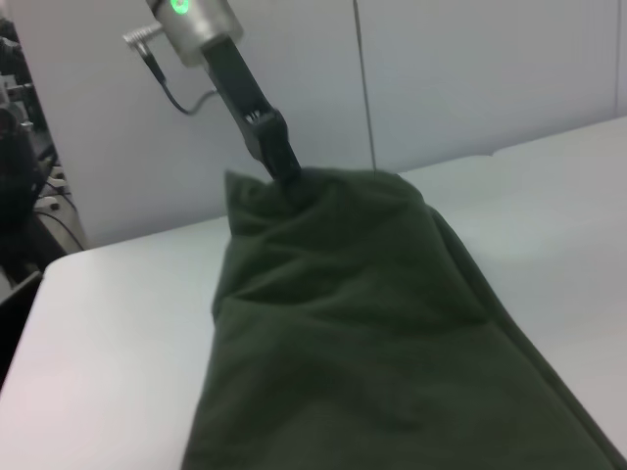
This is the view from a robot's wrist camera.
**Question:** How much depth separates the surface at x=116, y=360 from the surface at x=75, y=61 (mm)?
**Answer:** 194

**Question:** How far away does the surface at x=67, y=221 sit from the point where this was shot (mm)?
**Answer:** 1835

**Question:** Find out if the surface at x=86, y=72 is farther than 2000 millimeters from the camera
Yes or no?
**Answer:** no

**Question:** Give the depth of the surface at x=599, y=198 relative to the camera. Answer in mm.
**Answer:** 617

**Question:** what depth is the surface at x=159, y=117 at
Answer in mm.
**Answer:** 722

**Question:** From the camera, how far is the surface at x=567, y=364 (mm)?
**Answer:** 382

